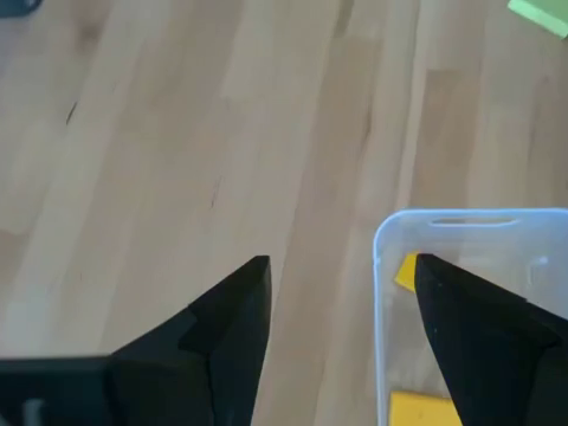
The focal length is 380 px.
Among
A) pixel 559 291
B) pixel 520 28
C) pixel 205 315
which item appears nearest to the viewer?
pixel 205 315

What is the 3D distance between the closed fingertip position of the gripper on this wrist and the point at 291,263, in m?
0.216

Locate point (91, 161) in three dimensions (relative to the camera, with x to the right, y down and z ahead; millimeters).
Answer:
(-180, -49, 374)

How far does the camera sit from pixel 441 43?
0.349m

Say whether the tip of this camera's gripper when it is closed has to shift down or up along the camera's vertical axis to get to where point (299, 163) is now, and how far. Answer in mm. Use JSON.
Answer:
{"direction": "up", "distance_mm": 62}

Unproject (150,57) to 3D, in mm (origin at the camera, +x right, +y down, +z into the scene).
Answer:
(-132, -155, 392)

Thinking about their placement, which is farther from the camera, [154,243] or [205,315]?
[154,243]

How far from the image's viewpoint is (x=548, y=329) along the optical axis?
6.2 cm

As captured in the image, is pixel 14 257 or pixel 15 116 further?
pixel 15 116

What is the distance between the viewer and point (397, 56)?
353mm

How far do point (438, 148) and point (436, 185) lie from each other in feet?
0.110

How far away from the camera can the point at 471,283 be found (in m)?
0.083

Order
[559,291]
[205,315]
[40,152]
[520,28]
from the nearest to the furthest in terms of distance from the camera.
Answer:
[205,315]
[559,291]
[520,28]
[40,152]

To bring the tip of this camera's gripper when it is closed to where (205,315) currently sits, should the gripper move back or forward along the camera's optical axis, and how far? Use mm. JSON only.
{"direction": "back", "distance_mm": 37}

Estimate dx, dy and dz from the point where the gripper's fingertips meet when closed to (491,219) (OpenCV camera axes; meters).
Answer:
(0.129, -0.014, 0.153)

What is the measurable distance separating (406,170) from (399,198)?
2.5cm

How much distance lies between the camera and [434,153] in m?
0.326

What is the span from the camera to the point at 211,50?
1.260 feet

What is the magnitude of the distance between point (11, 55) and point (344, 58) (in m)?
0.347

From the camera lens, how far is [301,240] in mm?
327

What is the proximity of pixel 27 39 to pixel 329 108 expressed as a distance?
0.330 meters

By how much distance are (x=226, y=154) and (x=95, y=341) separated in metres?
0.195

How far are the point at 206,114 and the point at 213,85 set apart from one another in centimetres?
3.0

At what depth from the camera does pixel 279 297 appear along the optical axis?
0.318 metres

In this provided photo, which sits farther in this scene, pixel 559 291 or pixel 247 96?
pixel 247 96

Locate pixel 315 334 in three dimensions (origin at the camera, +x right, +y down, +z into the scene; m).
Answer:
(0.026, 0.097, 0.307)

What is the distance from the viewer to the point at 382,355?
0.971 ft
